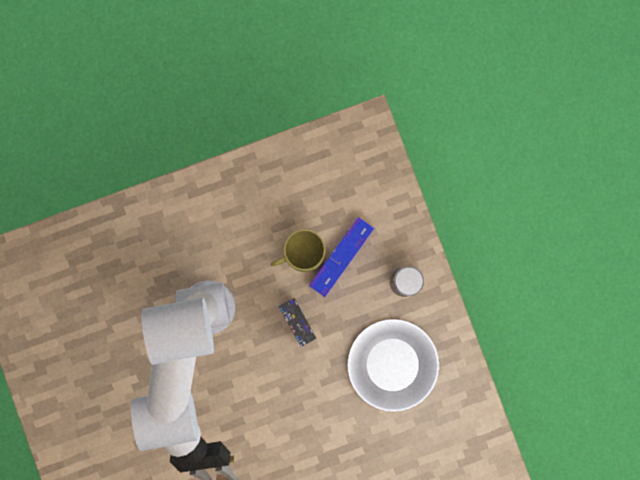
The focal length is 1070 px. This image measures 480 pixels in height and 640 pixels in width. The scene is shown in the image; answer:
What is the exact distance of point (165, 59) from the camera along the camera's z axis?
11.196 ft

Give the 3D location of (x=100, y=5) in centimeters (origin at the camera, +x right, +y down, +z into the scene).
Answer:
(-70.2, -75.0, 342.0)

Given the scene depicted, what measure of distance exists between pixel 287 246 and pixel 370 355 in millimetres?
312

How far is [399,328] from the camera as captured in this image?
7.962 ft

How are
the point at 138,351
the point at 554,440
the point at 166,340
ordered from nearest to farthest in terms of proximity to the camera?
the point at 166,340, the point at 138,351, the point at 554,440

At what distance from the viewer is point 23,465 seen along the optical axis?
10.897ft

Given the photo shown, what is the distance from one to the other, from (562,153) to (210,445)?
1.871m

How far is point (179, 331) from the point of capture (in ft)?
5.590

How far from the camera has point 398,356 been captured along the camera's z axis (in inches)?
95.85

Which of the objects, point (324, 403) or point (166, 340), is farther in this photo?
point (324, 403)

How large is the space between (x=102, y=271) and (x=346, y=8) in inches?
55.59

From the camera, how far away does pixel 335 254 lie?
2.413 metres

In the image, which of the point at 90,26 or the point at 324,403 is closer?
the point at 324,403

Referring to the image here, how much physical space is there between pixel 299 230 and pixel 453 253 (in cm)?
114.2

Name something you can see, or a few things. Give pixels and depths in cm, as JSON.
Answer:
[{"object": "can", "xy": [406, 281], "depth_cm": 232.8}, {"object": "box", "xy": [297, 322], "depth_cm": 226.8}]

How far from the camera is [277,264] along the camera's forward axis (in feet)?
7.913

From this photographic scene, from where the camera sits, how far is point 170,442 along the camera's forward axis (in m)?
1.854

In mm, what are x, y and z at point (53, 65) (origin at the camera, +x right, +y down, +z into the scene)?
(-848, -555, 3404)
